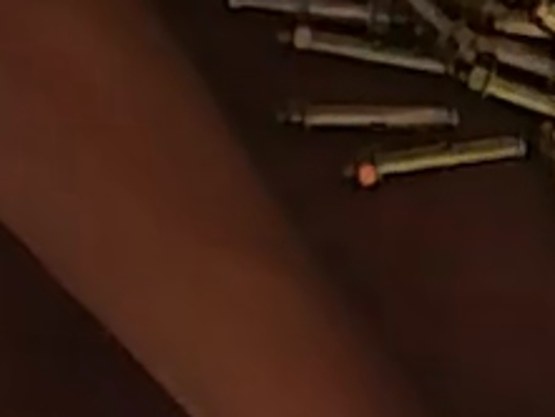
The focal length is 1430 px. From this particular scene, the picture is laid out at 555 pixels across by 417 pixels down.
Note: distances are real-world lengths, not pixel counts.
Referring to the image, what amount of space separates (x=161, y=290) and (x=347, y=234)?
6.4cm

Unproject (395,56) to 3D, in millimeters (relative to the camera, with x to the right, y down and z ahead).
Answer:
(31, -40, 375)

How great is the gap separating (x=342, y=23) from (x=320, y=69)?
0.013 meters

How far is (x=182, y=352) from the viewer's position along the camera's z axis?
0.324 meters

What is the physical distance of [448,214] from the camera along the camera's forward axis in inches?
14.48

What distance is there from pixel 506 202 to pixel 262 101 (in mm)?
69

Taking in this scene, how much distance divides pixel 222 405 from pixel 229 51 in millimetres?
102

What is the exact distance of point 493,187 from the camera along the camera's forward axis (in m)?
0.368

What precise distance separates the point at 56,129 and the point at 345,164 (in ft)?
0.263

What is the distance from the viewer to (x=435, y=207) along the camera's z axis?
369 mm

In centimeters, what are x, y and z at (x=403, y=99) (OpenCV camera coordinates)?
(3.3, -2.9, 37.2)

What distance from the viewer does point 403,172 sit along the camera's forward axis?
37.0 centimetres

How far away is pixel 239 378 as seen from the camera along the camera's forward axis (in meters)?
0.318

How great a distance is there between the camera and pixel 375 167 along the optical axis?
0.369 metres

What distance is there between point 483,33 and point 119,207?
111mm

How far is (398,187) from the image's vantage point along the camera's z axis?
0.370m

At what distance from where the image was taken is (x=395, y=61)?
1.229ft

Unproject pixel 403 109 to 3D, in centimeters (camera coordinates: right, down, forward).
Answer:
(3.3, -2.6, 37.1)
